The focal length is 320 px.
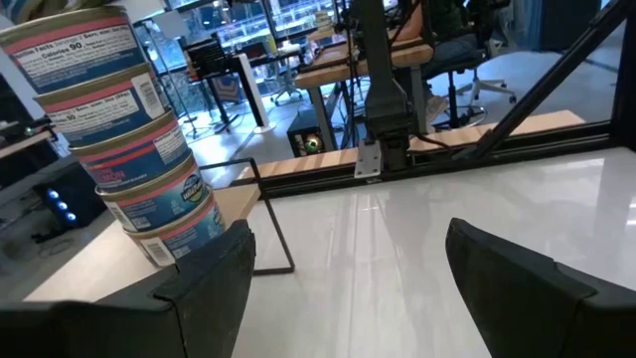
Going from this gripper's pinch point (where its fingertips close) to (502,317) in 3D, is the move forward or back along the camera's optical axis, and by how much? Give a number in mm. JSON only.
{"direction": "back", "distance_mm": 31}

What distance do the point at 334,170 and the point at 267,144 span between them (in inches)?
103.88

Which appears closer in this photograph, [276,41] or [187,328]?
[187,328]

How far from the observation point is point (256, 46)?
145.23 inches

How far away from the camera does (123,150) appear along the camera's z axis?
242 mm

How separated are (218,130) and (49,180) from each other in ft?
6.470

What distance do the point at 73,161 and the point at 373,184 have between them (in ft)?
10.970

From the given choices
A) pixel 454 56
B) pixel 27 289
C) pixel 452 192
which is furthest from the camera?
pixel 27 289

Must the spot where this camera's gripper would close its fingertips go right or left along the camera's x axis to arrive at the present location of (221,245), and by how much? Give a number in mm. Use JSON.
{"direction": "left", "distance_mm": 37}

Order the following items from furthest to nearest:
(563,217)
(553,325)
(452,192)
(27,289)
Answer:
1. (27,289)
2. (452,192)
3. (563,217)
4. (553,325)

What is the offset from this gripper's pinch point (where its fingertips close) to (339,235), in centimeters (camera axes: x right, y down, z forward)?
(1.9, 6.4, 40.0)

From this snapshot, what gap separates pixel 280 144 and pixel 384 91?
103.44 inches

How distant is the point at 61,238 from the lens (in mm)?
2737

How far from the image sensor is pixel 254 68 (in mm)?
3975

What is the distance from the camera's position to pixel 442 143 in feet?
2.062

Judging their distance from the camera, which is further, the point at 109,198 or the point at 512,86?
the point at 512,86

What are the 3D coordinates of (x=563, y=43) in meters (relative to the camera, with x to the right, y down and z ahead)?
(2.549, -1.464, 3.342)

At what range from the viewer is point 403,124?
562 millimetres

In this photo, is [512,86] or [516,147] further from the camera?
[512,86]

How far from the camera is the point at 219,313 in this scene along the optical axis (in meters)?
0.078

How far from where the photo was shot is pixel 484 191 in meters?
0.507

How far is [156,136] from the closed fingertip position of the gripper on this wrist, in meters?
0.211

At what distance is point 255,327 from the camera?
0.398 metres

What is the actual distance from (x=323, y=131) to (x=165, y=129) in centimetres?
180.9

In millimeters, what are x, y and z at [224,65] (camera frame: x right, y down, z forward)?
(-1115, -1349, 3679)

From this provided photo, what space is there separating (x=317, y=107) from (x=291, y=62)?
247.5cm

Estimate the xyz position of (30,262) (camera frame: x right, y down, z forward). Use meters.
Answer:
(-2.285, 0.622, 2.500)
